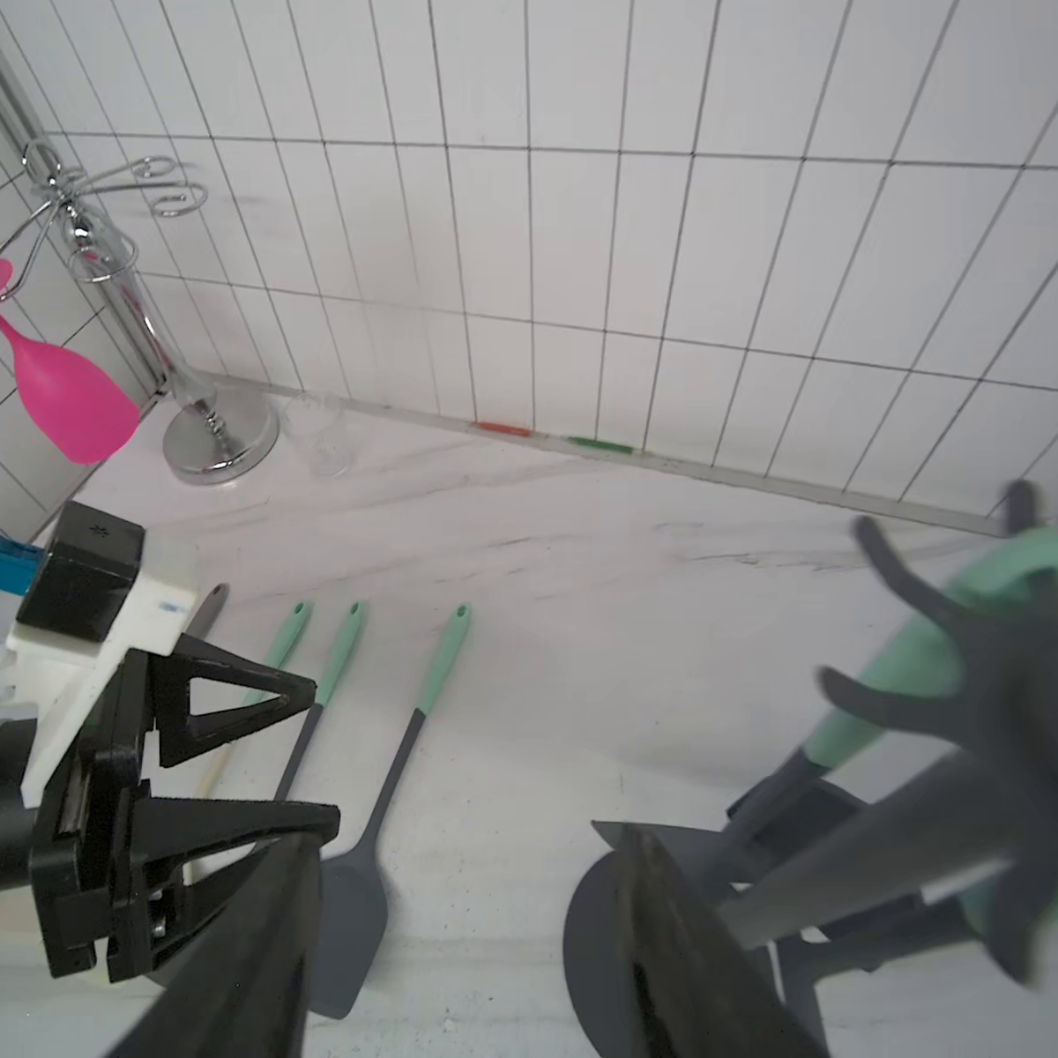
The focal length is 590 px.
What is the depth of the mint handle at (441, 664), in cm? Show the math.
Physical size ≈ 10.7 cm
Edge pixels: (421, 712), (467, 603)
Size in the image = √((467 − 421)² + (712 − 603)²) = 118 px
Depth = focal length × physical size ÷ size in the image = 590 × 10.7 ÷ 118 = 53.5 cm
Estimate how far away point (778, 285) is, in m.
0.511
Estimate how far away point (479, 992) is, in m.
0.414
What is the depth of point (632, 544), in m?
0.613
